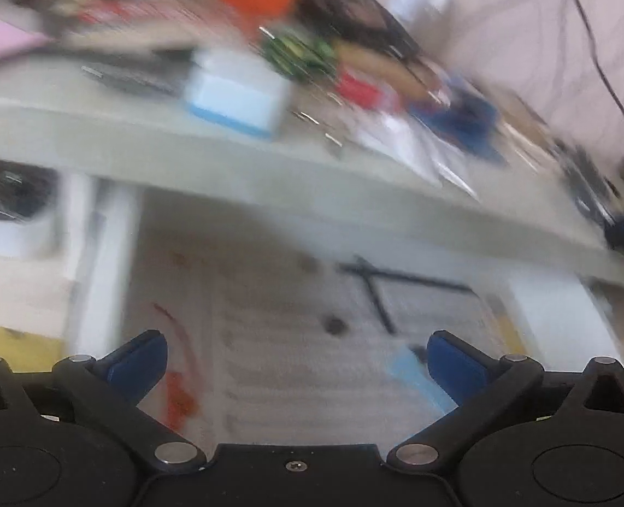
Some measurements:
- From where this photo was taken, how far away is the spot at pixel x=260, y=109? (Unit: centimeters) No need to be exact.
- Depth: 16 cm.
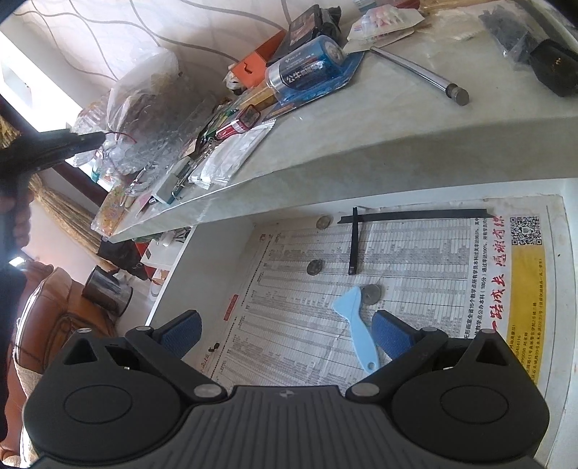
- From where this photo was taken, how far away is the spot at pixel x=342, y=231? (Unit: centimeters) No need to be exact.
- Depth: 27 cm.
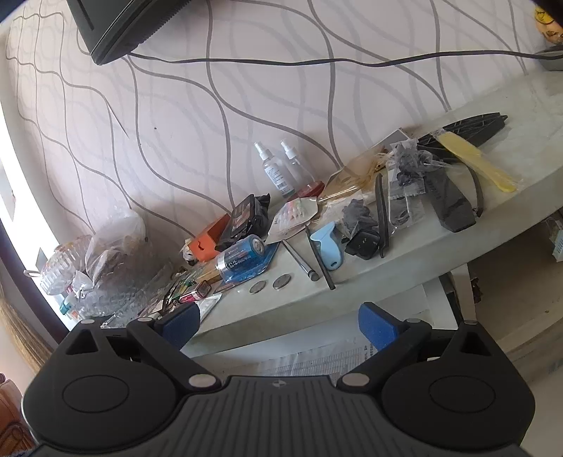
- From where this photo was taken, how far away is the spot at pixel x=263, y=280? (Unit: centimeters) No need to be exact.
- Depth: 26 cm.
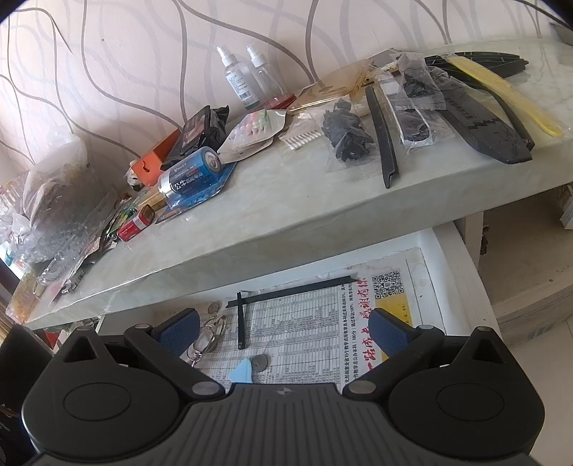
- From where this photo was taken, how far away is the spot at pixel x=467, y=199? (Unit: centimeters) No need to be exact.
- Depth: 12 cm.
